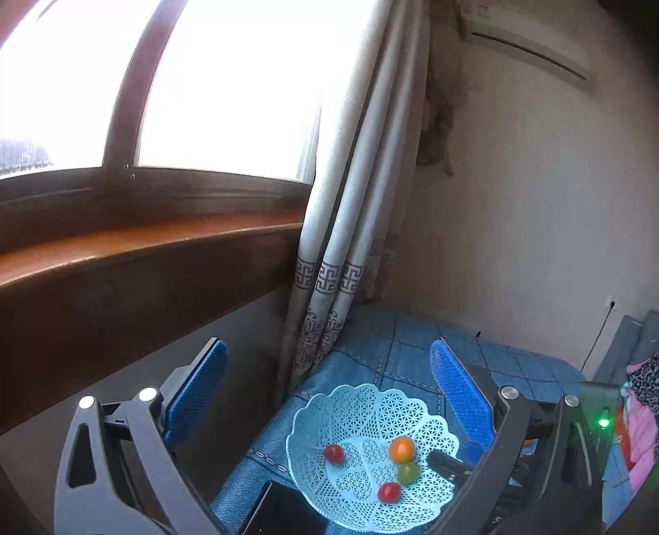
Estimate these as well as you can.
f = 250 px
What's the z-distance of the spot at pixel column 264, row 366 from the camera?
17.6 inches.
Camera distance of the spot at pixel column 320, row 222?
14.9 inches.
From the spot at pixel column 168, row 259, how far is the spot at pixel column 320, row 222?
9.0 inches.
Order the spot at pixel column 435, row 179 and the spot at pixel column 360, row 291 by distance to the camera: which is closest?
The spot at pixel column 360, row 291.
